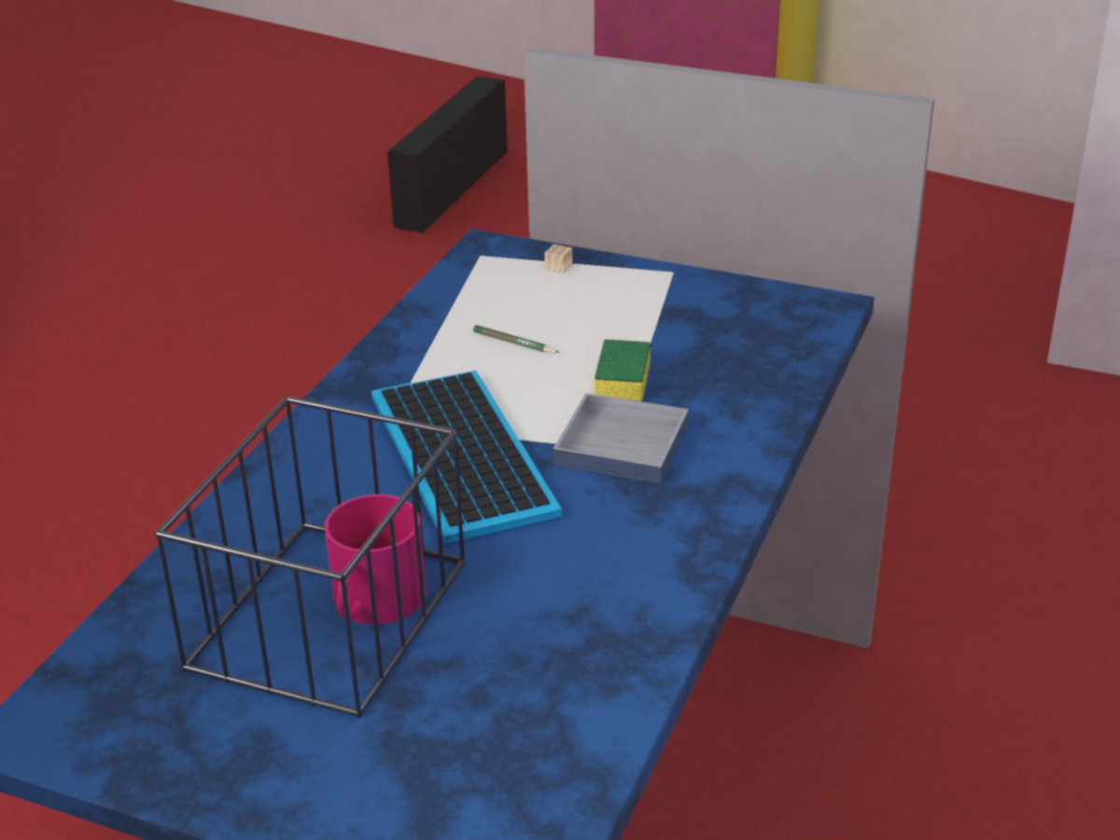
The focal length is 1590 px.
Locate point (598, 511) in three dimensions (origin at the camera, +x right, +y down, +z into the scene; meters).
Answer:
(0.041, 0.098, 1.702)

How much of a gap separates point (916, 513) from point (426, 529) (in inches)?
61.49

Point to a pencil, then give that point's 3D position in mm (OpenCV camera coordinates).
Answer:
[513,339], at (-58, -101, 1991)

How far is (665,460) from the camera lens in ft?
5.72

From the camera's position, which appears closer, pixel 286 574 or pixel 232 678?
pixel 232 678

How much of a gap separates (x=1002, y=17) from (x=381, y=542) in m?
2.92

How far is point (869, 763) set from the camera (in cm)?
247.8

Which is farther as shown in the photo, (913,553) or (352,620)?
(913,553)

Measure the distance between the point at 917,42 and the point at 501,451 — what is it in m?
2.75

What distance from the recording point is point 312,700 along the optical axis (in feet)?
4.78

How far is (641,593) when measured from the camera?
5.208ft

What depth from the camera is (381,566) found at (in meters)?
1.52

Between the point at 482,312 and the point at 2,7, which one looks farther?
the point at 2,7

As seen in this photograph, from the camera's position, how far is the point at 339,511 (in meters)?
1.57

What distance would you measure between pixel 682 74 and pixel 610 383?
618 mm

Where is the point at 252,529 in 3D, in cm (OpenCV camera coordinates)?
(-30.4, 10.8, 157.6)

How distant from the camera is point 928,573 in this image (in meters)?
2.86

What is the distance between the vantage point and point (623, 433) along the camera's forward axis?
1.82 m

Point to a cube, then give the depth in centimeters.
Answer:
(558,259), 214.0 centimeters
